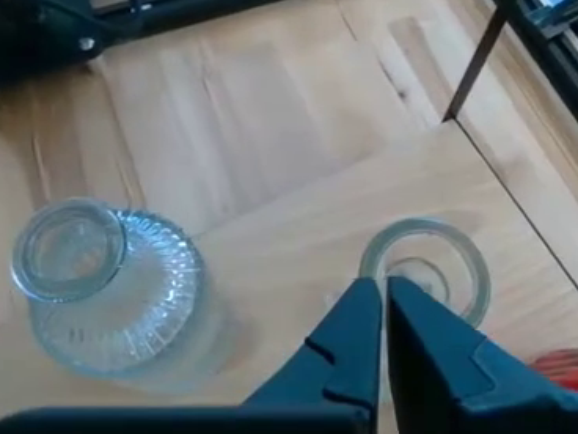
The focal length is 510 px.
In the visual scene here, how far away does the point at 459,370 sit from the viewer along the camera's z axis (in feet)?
0.211

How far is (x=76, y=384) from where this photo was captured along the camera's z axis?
0.252 m

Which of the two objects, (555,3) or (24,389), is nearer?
(24,389)

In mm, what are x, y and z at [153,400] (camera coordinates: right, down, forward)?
(-64, 87, 249)

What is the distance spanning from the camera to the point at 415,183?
29.0 centimetres

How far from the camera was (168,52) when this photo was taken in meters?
0.386

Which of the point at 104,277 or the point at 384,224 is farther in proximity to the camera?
the point at 384,224

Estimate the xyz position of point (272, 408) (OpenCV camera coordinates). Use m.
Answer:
(-0.001, 0.013, 0.036)

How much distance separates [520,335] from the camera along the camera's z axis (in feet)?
0.840

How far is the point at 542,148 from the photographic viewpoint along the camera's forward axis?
1.141ft

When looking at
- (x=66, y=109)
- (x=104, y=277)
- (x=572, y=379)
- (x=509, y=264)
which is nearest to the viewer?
(x=104, y=277)

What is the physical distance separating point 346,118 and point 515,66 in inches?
5.55

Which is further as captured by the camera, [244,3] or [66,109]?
[244,3]

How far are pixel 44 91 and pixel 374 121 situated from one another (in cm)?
23.4

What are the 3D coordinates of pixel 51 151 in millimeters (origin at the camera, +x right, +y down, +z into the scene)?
(-158, -44, 354)

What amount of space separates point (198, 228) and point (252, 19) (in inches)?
6.93

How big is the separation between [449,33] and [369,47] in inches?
2.59

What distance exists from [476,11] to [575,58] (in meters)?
0.087

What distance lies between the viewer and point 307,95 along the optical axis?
0.369 m

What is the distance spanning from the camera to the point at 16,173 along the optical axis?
34.8 cm

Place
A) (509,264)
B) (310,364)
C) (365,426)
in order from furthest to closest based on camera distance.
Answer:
(509,264)
(310,364)
(365,426)

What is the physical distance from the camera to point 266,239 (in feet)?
0.914

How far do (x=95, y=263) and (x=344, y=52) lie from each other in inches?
11.39
